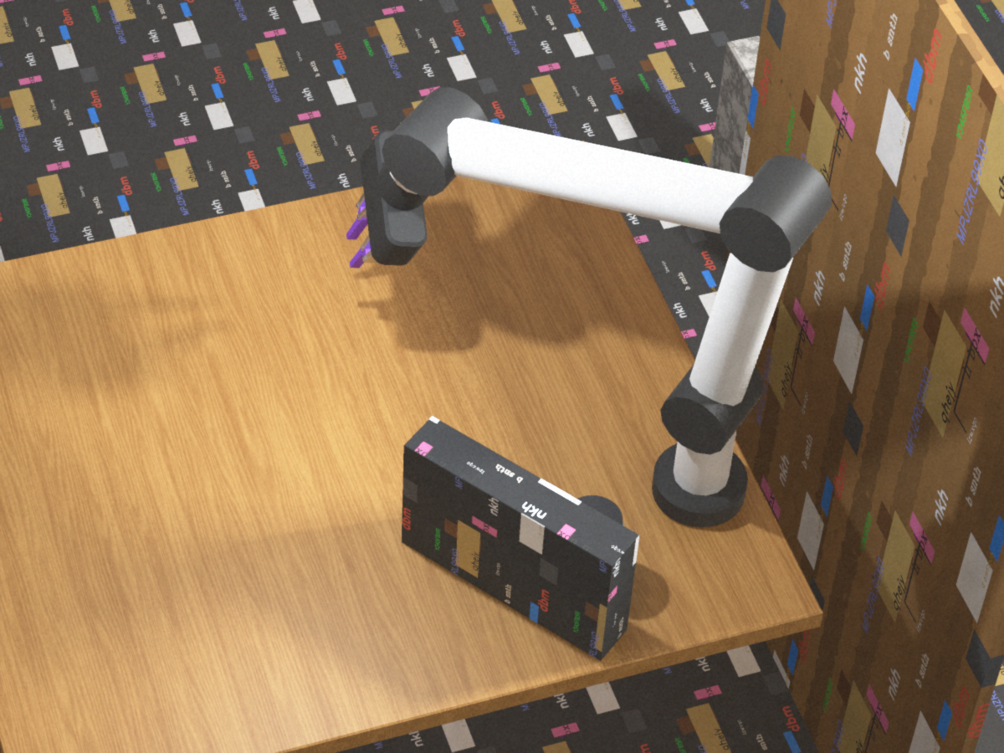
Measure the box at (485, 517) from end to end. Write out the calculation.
True size ≈ 29.6 cm
Endpoints: (403, 468), (629, 603)
Size in pixels = √((629 − 403)² + (603 − 468)²) = 263 px
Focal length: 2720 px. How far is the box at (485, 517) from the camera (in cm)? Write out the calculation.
Distance = focal length × true size / size in pixels = 2720 × 29.6 / 263 = 306.1 cm
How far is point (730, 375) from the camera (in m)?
3.019
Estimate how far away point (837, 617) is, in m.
3.807
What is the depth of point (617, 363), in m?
3.366
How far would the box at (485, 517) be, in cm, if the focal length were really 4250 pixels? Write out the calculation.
Distance = focal length × true size / size in pixels = 4250 × 29.6 / 263 = 478.3 cm
